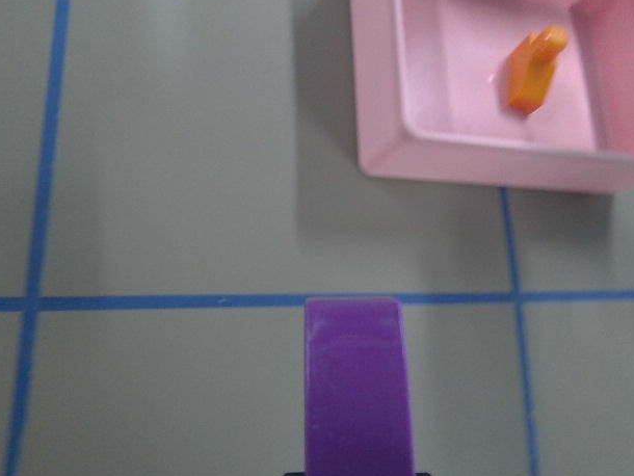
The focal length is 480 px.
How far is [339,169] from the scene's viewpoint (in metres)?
0.425

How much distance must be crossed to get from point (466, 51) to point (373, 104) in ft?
0.555

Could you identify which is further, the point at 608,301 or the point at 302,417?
the point at 608,301

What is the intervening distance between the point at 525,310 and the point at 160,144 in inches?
13.98

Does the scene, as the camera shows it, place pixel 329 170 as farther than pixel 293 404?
Yes

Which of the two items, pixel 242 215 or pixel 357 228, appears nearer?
pixel 242 215

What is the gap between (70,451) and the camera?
1.052 feet

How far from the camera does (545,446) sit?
42.6 cm

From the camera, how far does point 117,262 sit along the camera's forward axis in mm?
356

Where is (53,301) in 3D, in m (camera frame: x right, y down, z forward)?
(-0.183, 0.044, 0.338)

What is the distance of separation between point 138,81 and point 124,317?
187 mm

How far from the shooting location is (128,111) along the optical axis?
383 mm

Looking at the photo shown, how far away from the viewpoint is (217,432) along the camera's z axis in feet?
1.147

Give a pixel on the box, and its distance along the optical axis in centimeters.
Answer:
(491, 161), 39.1 centimeters

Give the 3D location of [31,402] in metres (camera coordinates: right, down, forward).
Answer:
(-0.189, 0.109, 0.321)

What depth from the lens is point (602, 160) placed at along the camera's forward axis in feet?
1.296

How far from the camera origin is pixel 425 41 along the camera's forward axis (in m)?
0.482

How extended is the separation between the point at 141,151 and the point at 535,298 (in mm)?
375
